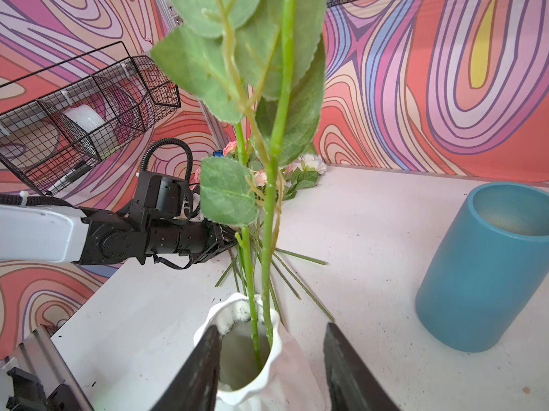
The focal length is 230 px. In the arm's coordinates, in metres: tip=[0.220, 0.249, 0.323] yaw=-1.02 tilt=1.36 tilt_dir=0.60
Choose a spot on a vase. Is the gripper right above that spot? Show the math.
Vase: at (273, 355)
Spot straight below the gripper: below the image
Offset right in the image ≈ -0.017 m
Offset up in the image ≈ 0.021 m
Image right, in the arm's axes = (cos(yaw), sin(yaw)) = (cos(-1.02), sin(-1.02)) = (0.523, -0.852)
Image up, in the arm's axes = (-sin(yaw), cos(yaw)) = (0.852, 0.523)
Move = offset right · image right + offset up · image up = -0.017 · (0.523, -0.852) + 0.021 · (0.852, 0.523) = (0.009, 0.025) m
New position = tip + move = (0.220, 0.249) + (0.009, 0.025) = (0.229, 0.274) m
Distance to move = √(0.009² + 0.025²) = 0.027 m
Lined up (within 0.02 m)? 0.027 ≥ 0.02, so no
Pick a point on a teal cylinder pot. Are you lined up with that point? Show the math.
Teal cylinder pot: at (493, 270)
Spot straight below the gripper: below the image
Offset right in the image ≈ 0.184 m
Offset up in the image ≈ 0.093 m
Image right, in the arm's axes = (cos(yaw), sin(yaw)) = (cos(-1.02), sin(-1.02)) = (0.523, -0.852)
Image up, in the arm's axes = (-sin(yaw), cos(yaw)) = (0.852, 0.523)
Move = offset right · image right + offset up · image up = 0.184 · (0.523, -0.852) + 0.093 · (0.852, 0.523) = (0.175, -0.108) m
New position = tip + move = (0.220, 0.249) + (0.175, -0.108) = (0.395, 0.141) m
Distance to move = √(0.175² + (-0.108)²) = 0.206 m
Lined up (within 0.02 m)? 0.206 ≥ 0.02, so no
